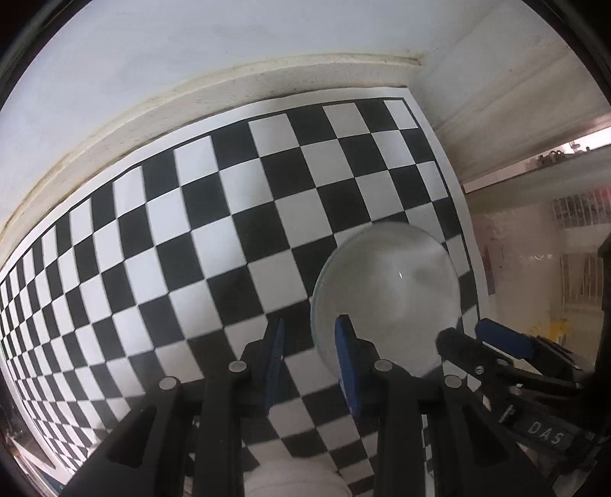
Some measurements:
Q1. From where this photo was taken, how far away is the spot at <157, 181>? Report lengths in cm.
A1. The spot at <157, 181> is at a depth of 18.1 cm.

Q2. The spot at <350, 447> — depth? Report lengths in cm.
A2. The spot at <350, 447> lies at roughly 20.6 cm from the camera.

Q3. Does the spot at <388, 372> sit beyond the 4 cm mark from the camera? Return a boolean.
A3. true

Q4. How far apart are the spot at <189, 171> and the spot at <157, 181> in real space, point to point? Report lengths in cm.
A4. The 3D distance between the spot at <189, 171> and the spot at <157, 181> comes to 3.4 cm.

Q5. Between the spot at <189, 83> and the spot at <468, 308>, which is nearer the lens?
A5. Out of the spot at <468, 308> and the spot at <189, 83>, closest to the camera is the spot at <189, 83>.

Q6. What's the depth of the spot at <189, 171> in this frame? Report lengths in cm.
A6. Along the camera's viewing axis, the spot at <189, 171> is 18.6 cm out.

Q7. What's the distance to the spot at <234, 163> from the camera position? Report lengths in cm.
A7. In this image, the depth of the spot at <234, 163> is roughly 19.2 cm.

